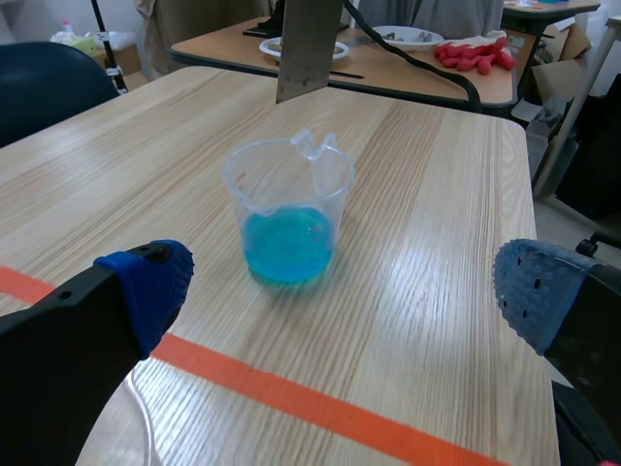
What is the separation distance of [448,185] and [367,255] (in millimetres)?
159

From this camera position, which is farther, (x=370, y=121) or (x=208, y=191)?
(x=370, y=121)

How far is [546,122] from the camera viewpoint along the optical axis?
1.584 m

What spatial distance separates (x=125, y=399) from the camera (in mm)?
227

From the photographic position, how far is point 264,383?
0.779ft

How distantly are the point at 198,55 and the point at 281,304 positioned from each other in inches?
25.67

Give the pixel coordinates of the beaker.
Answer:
[288, 218]

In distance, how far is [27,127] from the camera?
528 mm

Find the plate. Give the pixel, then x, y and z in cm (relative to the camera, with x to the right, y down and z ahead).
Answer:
(273, 47), at (-8.0, -38.4, 75.1)

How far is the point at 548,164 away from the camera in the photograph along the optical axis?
165.4 cm

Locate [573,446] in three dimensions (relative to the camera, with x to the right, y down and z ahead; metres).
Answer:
(0.154, 0.121, 0.223)

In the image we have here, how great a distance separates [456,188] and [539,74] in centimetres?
175.8

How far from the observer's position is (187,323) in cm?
27.1

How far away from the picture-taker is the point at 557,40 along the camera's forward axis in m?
1.880

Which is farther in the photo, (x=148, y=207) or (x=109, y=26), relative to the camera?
(x=109, y=26)

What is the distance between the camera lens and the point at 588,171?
5.371ft

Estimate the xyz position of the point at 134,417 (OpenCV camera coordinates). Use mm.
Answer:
(-103, 103, 218)

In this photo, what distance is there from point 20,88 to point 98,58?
158.8 centimetres

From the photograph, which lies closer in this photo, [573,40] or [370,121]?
[370,121]
